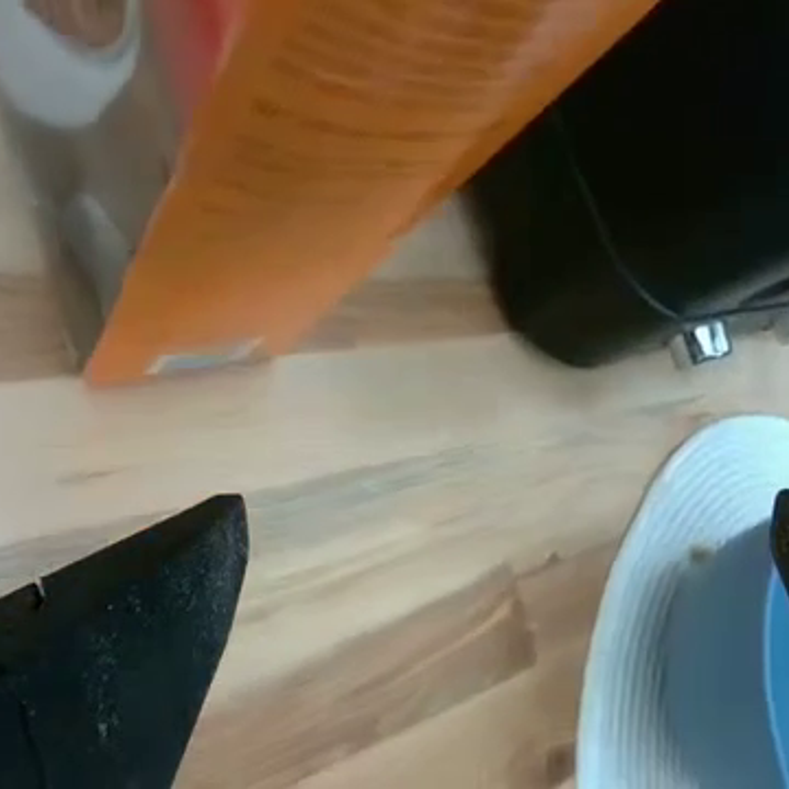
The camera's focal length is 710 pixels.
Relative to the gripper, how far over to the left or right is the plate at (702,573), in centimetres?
Right: 9 centimetres
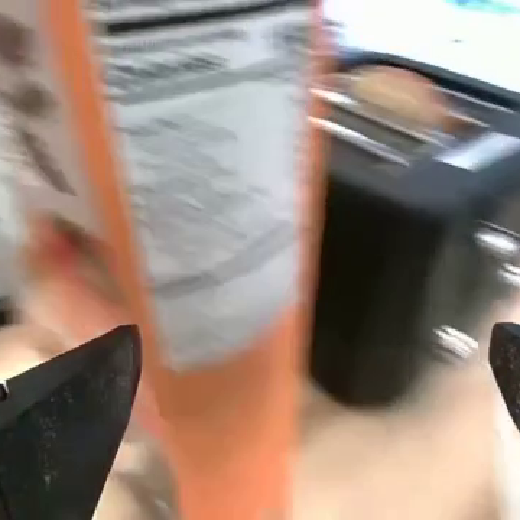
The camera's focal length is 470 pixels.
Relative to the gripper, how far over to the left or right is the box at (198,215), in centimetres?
Left: 3 centimetres
